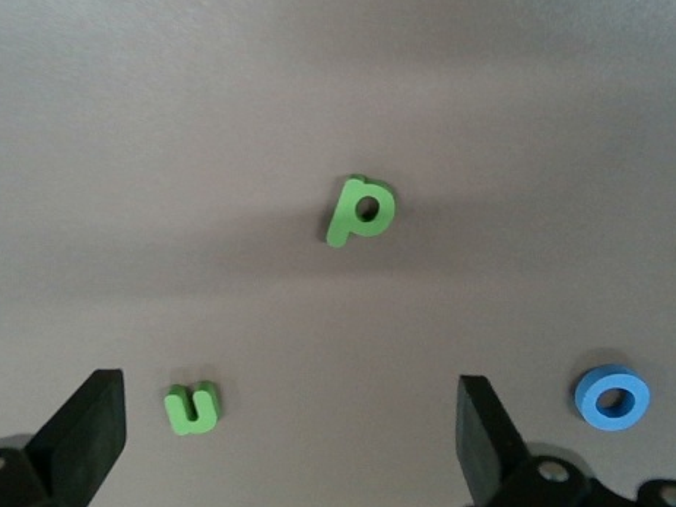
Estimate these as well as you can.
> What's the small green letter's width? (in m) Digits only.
0.027
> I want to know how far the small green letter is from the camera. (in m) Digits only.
0.282
